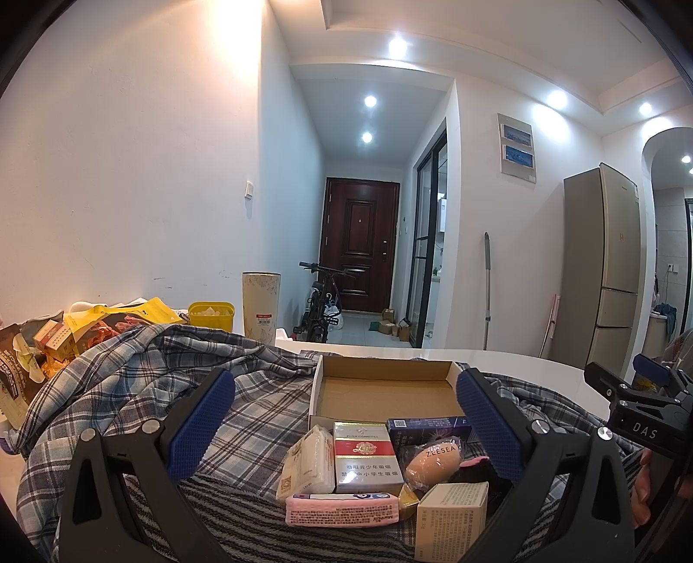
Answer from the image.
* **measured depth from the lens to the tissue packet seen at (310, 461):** 0.193 metres
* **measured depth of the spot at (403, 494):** 0.181 metres
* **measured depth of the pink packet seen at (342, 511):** 0.125 metres
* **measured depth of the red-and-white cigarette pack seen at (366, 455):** 0.206 metres
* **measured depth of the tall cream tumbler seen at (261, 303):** 0.516 metres
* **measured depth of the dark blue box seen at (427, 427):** 0.246 metres
